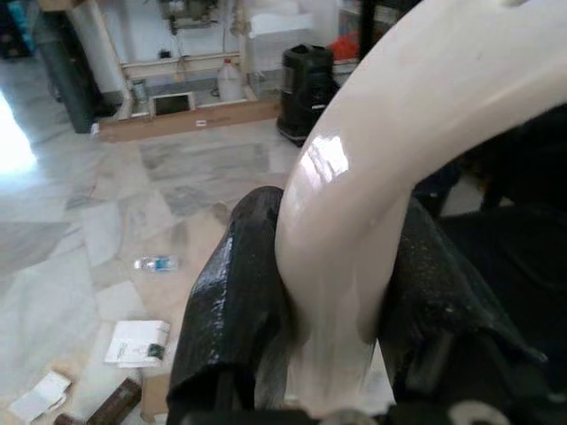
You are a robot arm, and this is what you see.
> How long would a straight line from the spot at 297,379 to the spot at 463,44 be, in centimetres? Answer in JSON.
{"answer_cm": 7.9}
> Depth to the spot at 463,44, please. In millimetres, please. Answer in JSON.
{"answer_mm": 67}
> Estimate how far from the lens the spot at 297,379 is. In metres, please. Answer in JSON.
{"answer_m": 0.084}
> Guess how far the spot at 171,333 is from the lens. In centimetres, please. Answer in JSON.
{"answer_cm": 93.3}
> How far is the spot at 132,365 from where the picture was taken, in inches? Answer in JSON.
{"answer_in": 33.4}
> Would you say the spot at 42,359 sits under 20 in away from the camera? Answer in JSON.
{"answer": false}
